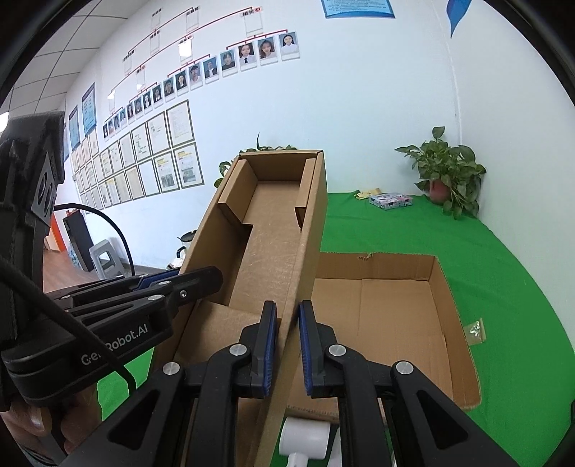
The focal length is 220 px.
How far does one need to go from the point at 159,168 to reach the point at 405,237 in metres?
1.79

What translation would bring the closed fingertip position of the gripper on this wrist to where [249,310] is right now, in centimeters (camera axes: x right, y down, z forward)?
(-2.8, 0.5, 1.7)

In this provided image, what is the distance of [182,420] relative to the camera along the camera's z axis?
49 mm

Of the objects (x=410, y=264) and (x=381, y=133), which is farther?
(x=381, y=133)

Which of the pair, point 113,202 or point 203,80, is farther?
point 113,202

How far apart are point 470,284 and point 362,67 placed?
44.81 inches

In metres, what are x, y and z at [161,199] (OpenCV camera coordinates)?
(-1.091, -0.436, 1.651)

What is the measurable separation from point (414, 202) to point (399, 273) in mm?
682

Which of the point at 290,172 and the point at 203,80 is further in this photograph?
the point at 203,80

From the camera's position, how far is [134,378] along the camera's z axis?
314 mm

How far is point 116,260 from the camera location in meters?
2.24

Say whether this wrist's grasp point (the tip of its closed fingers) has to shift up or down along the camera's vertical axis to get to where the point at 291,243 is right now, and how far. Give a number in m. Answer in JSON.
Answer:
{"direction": "up", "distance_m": 0.041}

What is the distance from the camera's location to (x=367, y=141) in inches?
40.91

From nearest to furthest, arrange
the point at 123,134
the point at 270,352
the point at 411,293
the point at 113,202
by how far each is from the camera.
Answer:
1. the point at 270,352
2. the point at 411,293
3. the point at 123,134
4. the point at 113,202

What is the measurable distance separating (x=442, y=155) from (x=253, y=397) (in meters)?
1.13

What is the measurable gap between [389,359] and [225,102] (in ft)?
4.89

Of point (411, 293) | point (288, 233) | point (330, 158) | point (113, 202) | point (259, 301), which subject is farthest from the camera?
point (113, 202)

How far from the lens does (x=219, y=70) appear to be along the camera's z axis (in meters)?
1.01

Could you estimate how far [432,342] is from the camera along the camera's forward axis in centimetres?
31.6

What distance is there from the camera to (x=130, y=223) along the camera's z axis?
1953 millimetres

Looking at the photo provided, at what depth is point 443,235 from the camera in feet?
2.14

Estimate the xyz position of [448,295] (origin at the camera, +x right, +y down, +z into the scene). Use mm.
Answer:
(301, 86, 327)

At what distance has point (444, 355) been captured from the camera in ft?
0.93

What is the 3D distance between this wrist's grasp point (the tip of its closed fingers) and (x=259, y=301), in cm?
2.9

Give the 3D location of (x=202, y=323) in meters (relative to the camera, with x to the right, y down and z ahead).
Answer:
(-0.059, 0.050, 0.137)

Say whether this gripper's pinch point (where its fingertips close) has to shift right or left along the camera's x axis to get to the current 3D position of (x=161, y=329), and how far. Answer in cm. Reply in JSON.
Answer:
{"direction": "left", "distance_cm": 6.5}

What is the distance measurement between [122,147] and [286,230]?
2292mm
